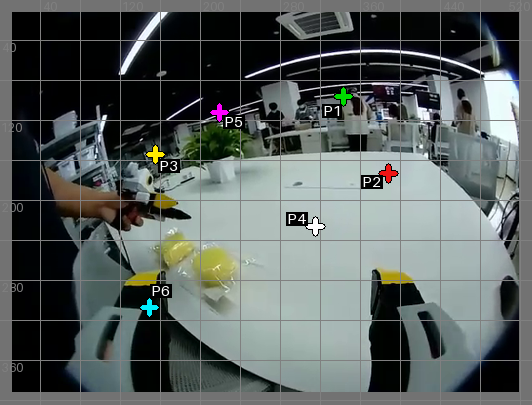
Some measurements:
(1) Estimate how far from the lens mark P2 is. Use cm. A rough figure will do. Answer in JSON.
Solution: {"answer_cm": 57}
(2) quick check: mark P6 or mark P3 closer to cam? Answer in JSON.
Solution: {"answer": "mark P6"}
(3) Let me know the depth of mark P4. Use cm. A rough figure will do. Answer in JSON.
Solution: {"answer_cm": 40}
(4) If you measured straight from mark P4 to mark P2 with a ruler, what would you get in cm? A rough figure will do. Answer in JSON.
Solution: {"answer_cm": 46}
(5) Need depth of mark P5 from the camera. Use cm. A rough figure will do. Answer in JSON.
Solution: {"answer_cm": 562}
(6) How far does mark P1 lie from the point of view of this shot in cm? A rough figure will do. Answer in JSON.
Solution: {"answer_cm": 555}
